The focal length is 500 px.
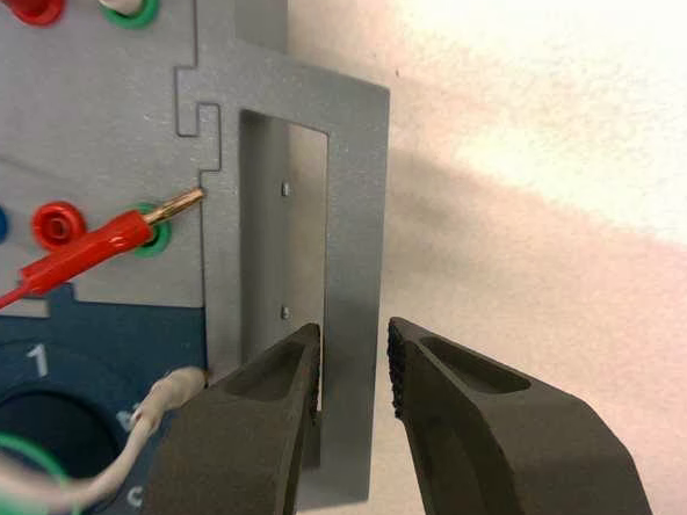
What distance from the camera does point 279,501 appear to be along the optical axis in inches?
2.71

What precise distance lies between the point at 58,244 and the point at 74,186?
0.02 metres

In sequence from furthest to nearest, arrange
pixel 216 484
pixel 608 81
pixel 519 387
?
pixel 608 81 → pixel 519 387 → pixel 216 484

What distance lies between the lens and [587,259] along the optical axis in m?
0.21

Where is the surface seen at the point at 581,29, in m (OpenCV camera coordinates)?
(0.088, -0.085, 0.185)

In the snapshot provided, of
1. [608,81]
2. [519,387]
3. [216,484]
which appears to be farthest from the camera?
[608,81]

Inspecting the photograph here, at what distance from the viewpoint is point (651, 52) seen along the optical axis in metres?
0.18

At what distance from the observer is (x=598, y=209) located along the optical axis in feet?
0.66

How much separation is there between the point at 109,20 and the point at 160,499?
10.8cm

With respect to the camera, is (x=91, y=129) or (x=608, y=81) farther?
(x=608, y=81)

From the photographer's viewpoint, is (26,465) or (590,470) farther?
(26,465)

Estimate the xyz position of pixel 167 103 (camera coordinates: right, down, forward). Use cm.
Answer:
(-4.4, -3.8, 12.0)

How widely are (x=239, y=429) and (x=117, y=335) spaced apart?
0.254ft

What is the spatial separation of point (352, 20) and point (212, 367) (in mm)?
137

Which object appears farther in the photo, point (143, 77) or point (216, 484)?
point (143, 77)

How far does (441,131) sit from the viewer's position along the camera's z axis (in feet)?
0.64

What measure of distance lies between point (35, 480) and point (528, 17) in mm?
218

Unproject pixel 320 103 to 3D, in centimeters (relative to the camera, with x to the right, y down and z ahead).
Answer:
(-0.6, -3.7, 11.8)

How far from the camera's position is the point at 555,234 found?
20.4cm

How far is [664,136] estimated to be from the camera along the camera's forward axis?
19.2 centimetres

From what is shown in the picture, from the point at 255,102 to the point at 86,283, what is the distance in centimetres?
6.9

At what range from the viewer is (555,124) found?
19.4cm

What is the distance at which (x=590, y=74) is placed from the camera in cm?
18.8
